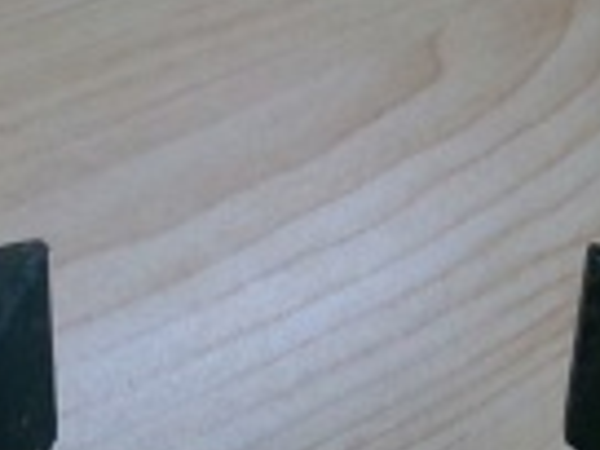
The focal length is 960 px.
Query: Next, the distance between the point at [513, 147] and the point at [562, 19].
1: 1.2 centimetres
2: 5.4 centimetres
3: 2.5 centimetres
Result: 2
Query: So which is further, the point at [103, 377] or the point at [196, 28]?
1: the point at [196, 28]
2: the point at [103, 377]
Result: 1
Query: Please verify whether the lens is less than 9 centimetres from the point at [266, 209].
1: Yes
2: No
Result: 2
Query: Along the viewing direction, how far away is the point at [253, 236]?
1: 12.0 centimetres
2: 7.4 centimetres
3: 4.5 centimetres
4: 19.4 centimetres
Result: 4
Query: Depth reading at the point at [231, 443]?
1: 9.0 centimetres
2: 16.5 centimetres
Result: 2
